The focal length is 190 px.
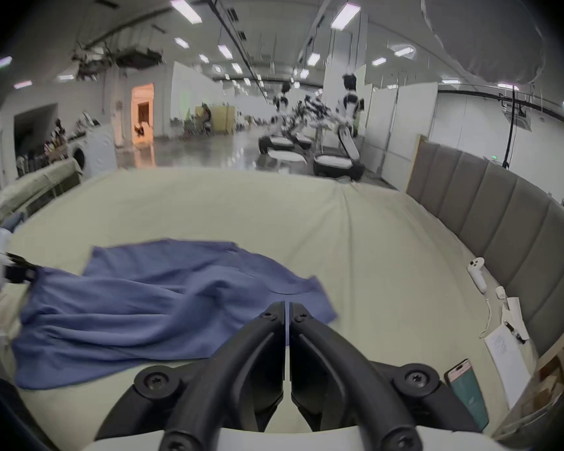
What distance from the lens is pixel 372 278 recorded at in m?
0.342

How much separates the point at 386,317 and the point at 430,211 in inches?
29.96

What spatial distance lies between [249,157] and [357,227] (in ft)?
11.663

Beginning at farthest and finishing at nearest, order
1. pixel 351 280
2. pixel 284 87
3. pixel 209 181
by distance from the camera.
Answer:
pixel 284 87
pixel 209 181
pixel 351 280

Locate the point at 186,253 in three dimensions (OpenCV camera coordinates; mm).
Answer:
(-190, 56, 336)

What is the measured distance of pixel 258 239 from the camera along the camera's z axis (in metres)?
0.419

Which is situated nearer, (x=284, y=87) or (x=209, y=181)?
(x=209, y=181)

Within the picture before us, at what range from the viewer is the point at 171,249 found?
342mm

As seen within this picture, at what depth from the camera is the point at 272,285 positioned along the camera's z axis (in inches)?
11.60

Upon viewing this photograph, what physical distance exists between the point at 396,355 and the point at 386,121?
369.5 centimetres

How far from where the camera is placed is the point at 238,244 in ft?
1.292

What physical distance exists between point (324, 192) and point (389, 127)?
118.57 inches

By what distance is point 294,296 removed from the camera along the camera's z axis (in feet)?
0.903

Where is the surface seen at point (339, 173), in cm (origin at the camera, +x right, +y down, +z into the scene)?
(75.3, -68.4, 229.4)

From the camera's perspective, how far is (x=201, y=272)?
0.287m

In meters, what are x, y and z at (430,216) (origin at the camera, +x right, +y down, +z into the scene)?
(0.684, -0.043, 0.676)

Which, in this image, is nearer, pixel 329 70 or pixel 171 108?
pixel 329 70

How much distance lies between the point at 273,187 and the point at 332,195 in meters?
0.240

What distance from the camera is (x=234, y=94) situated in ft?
20.221

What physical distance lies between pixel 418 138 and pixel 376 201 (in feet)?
1.786

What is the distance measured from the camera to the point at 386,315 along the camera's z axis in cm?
26.4

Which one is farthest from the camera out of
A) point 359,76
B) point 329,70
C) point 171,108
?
point 171,108

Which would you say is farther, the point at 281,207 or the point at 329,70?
the point at 329,70
